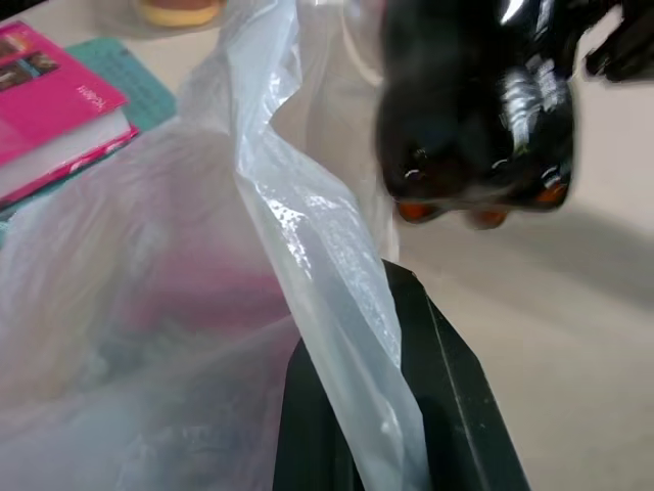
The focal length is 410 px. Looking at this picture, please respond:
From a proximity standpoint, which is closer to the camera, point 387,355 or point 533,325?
point 387,355

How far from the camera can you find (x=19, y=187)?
0.250 m

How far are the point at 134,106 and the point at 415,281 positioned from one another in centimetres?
32.0

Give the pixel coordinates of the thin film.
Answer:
(337, 339)

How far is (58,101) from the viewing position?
0.270 m

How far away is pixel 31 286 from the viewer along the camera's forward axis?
0.612 feet

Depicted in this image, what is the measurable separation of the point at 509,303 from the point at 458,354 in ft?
0.632

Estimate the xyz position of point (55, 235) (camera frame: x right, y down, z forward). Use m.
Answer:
(-0.135, -0.006, 0.198)

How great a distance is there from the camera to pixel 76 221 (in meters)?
0.202

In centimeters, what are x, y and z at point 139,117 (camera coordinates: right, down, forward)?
(-14.5, -10.2, 30.9)

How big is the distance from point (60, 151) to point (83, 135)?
17 millimetres

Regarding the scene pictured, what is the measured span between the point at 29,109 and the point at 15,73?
51mm

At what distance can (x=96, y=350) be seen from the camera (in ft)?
0.580

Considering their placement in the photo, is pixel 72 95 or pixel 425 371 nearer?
pixel 425 371

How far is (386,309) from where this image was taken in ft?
0.204

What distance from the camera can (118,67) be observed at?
1.152ft

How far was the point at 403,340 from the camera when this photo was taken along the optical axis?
6.1 cm

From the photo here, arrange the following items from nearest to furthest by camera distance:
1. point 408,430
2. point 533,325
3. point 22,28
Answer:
point 408,430
point 533,325
point 22,28
